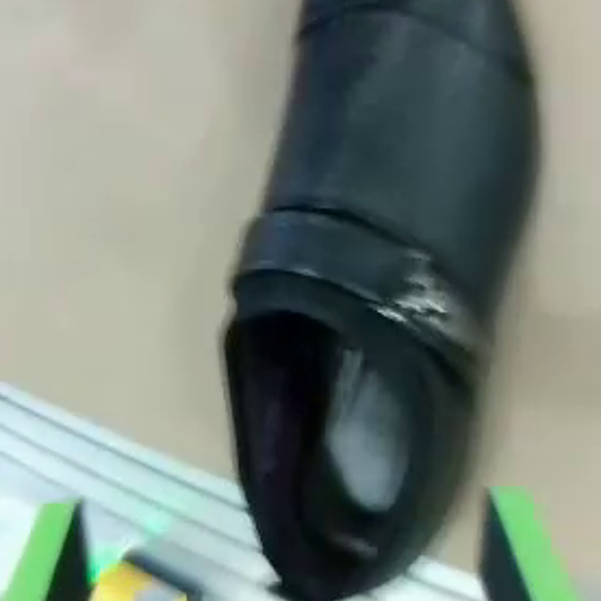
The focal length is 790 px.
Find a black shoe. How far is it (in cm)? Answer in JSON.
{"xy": [382, 239], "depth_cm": 24.4}
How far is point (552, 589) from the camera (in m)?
0.109
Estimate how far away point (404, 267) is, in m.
0.240
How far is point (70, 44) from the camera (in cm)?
38.9
